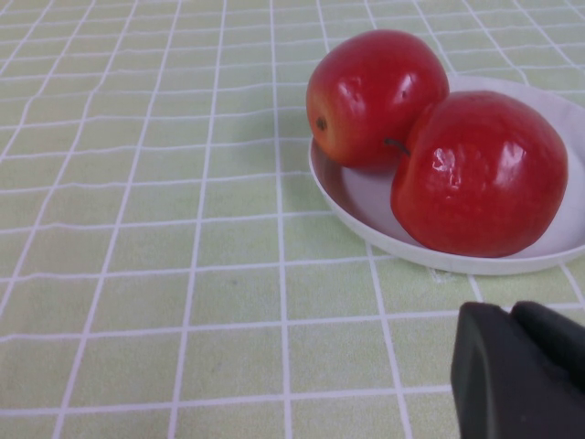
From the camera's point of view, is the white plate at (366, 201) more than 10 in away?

Yes.

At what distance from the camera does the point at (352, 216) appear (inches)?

12.3

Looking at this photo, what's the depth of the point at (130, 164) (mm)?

374

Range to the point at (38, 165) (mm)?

380

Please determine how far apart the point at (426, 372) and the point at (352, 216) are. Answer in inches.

4.0

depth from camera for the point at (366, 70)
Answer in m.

0.293

